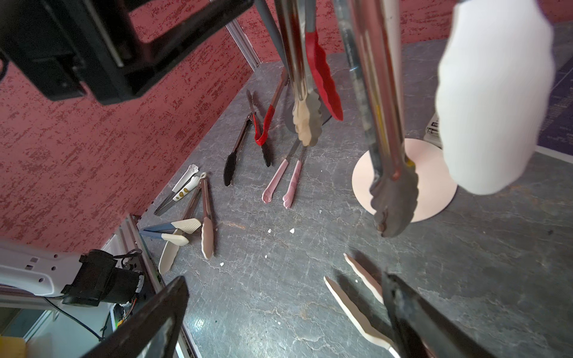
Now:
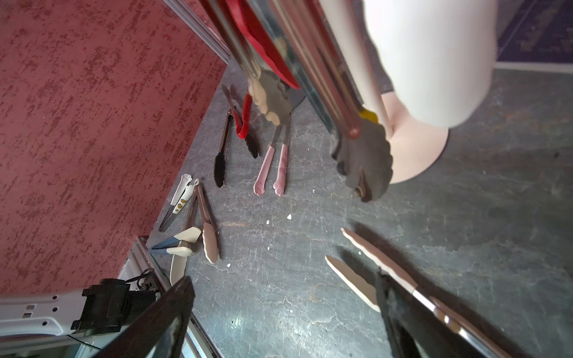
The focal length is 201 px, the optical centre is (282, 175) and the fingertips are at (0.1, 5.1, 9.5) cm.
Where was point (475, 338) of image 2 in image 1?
out of view
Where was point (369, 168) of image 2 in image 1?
[392, 208]
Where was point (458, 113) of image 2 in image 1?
[494, 184]
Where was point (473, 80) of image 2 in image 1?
[514, 157]
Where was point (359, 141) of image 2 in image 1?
[396, 183]
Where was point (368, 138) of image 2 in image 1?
[402, 182]
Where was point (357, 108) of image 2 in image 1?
[403, 155]
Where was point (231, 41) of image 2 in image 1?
[295, 69]
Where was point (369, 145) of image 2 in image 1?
[401, 188]
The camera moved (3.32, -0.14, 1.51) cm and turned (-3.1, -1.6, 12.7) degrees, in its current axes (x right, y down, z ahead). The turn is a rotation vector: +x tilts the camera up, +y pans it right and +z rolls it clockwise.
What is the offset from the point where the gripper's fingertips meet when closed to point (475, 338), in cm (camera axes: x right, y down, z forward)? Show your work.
In image 1: out of view, so can't triangulate
Depth by eye ≈ 16.8 cm
Right of the camera ≈ 16.1 cm
Down from the camera ≈ 12.8 cm
Offset = (right, down, depth) - fingertips = (16.1, 12.8, 16.8) - (0.1, 5.1, 9.5) = (16.0, 7.7, 7.3) cm
Is that point where the fingertips would close? no
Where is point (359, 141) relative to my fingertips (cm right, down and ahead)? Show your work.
In image 1: (396, 183)
Lens distortion: small
Without the rotation = (396, 183) rotated by (3.1, 1.6, -12.7) degrees = (402, 146)
Parallax in x = 402 - 359 = 43 px
Pixels from centre = 402 - 282 = 120 px
Depth = (focal length · move right - pixels from centre · move ahead) / parallax = (201 · 3.32 - 120 · 1.51) / 43 = (667.32 - 181.2) / 43 = 486.12 / 43 = 11.3 cm
Right of the camera = (x - centre x) · depth / focal length = (359 - 282) · 11.3 / 201 = 4.3 cm
Down from the camera = (y - centre y) · depth / focal length = (141 - 175) · 11.3 / 201 = -1.9 cm
Offset = (right, down, depth) - fingertips = (4.3, -1.9, 11.3) - (0.1, 5.1, 9.5) = (4.2, -7.0, 1.8) cm
Is that point where the fingertips would close? no
